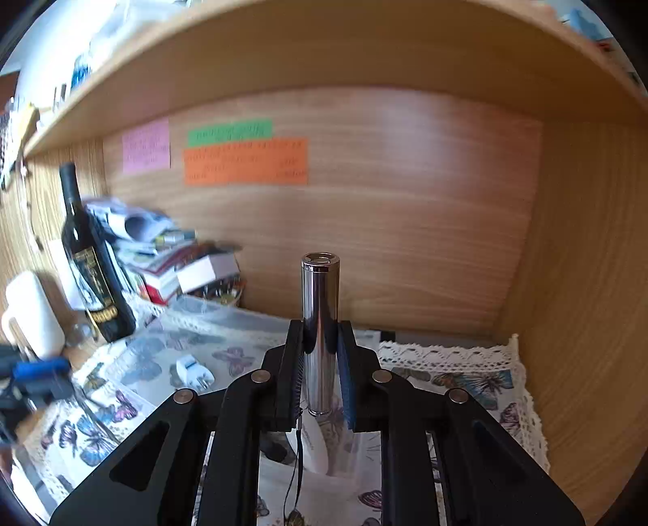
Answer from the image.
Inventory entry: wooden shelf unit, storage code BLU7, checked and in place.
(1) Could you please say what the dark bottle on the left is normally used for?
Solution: Holding a drink such as wine.
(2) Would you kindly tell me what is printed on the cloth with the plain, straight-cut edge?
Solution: Butterflies, but its edge is scalloped lace.
(3) How far away does the white plug adapter at (192, 372) sit from the point where this was shot? Roughly is fine. Tell me briefly.
Solution: Roughly 23 centimetres.
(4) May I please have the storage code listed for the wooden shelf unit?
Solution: The storage code listed for the wooden shelf unit is BLU7.
(5) In terms of distance from the camera, by what margin does the spot at pixel (167, 280) exceed the upright silver flashlight at (320, 315)? Roughly is fine. Answer in a sentence.
Solution: It's 22 centimetres farther away.
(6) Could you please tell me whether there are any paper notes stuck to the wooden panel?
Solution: Yes, there are paper notes stuck to the wooden panel.
(7) please estimate depth for the wooden back wall at (405, 226)
Roughly is fine. Tell me briefly.
Solution: Depth: 31 centimetres.
